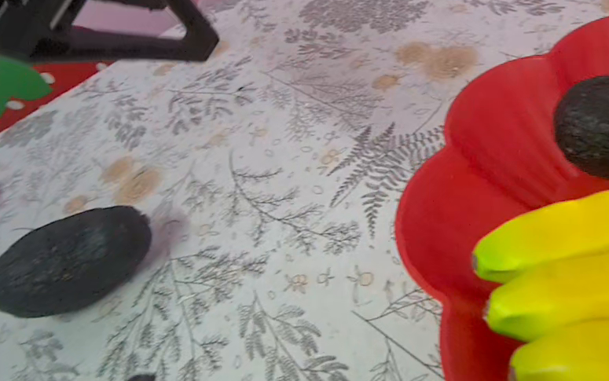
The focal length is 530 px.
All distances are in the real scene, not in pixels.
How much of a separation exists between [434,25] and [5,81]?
50.1cm

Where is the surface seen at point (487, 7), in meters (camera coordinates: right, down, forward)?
(0.162, -0.152, 0.432)

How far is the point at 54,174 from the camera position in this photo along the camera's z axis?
529 millimetres

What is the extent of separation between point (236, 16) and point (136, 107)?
0.149 meters

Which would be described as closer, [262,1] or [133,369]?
[133,369]

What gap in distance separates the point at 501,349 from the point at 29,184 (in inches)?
17.99

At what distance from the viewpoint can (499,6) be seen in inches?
16.78

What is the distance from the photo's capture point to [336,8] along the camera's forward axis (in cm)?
54.1

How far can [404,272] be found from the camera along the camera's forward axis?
0.977 feet

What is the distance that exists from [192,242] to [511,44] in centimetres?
27.1

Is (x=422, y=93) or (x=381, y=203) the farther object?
(x=422, y=93)

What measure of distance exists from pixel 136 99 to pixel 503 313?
1.504 ft

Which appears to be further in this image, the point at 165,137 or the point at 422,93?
the point at 165,137

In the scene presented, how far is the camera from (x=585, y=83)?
258mm

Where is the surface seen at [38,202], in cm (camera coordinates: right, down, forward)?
(-21.4, 0.3, 50.7)

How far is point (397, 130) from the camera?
376mm

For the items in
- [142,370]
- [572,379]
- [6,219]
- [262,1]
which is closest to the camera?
[572,379]

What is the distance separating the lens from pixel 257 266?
0.349m

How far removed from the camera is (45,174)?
53.6 cm

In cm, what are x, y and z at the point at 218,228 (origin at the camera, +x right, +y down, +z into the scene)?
(-5.4, 2.1, 38.8)

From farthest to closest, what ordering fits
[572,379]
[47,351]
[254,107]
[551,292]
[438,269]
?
1. [254,107]
2. [47,351]
3. [438,269]
4. [551,292]
5. [572,379]

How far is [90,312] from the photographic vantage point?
1.269ft

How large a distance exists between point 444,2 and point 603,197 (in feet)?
0.967
